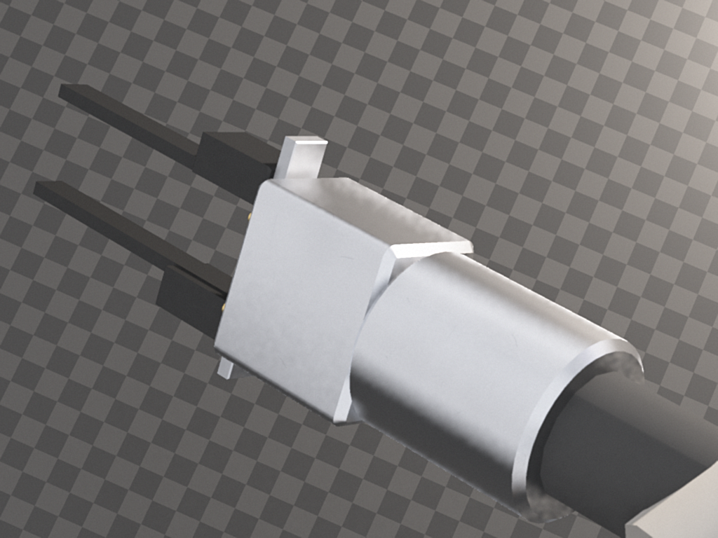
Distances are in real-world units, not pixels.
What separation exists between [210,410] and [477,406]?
37.4 centimetres

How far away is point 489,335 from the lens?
0.70 metres

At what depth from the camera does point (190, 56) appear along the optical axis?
1098 mm

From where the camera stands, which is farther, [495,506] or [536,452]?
[495,506]

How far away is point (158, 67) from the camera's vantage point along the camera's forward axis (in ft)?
3.60

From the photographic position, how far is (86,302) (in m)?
1.06

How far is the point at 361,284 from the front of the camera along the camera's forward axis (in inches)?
28.70

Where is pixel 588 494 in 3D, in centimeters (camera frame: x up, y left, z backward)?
(-6.8, -7.0, -68.0)

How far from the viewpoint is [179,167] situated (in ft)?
3.55

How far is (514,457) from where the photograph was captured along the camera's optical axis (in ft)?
2.24

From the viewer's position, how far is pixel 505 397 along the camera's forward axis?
0.69 metres

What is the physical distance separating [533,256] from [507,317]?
0.37 meters

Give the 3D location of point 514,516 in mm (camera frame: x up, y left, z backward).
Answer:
(-115, -72, -1035)

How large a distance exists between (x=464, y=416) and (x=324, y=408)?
6.5 centimetres

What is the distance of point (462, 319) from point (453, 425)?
0.03 metres

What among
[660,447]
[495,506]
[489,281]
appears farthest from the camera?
[495,506]

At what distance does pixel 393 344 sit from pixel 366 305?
2.2 centimetres

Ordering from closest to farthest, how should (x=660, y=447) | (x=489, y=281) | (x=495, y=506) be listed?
(x=660, y=447), (x=489, y=281), (x=495, y=506)

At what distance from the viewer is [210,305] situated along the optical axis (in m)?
0.79

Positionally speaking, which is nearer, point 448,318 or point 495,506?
point 448,318

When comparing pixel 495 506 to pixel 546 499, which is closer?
pixel 546 499

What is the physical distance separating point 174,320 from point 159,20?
0.503ft

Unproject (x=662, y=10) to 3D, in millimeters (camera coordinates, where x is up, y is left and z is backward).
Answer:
(128, -150, -1106)
